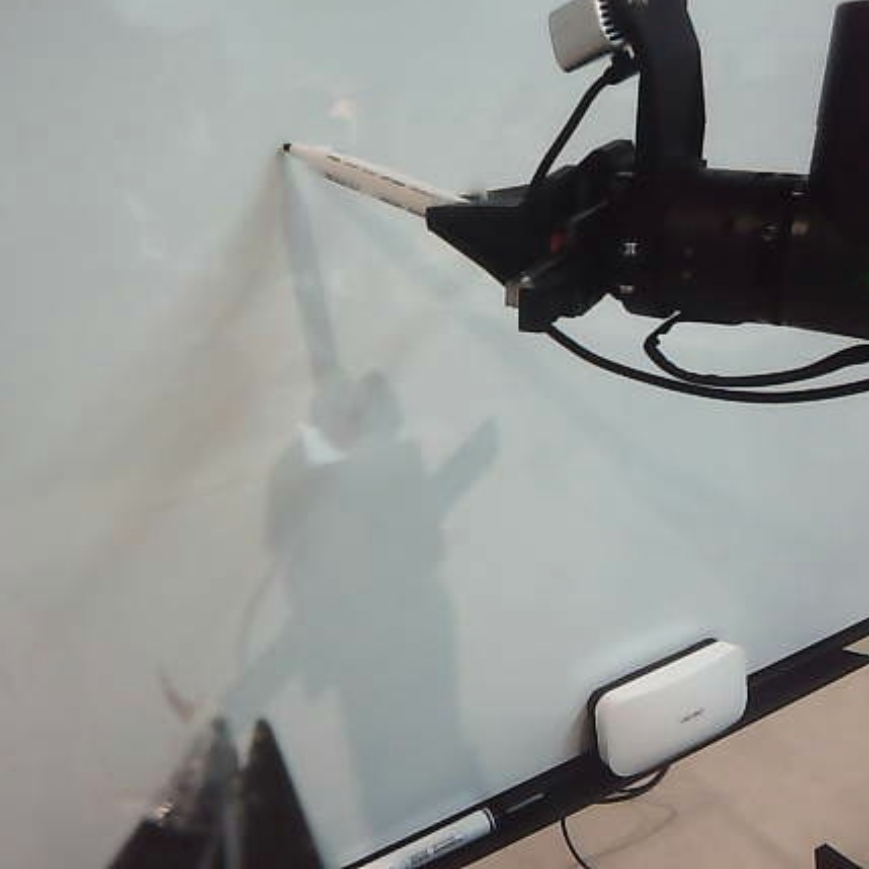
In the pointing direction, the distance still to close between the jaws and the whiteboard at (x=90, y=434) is 13.3 in.
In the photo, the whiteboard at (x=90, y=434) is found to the left of the gripper.
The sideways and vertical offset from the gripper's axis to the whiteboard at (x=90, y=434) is 4.5 in left and 6.8 in down.
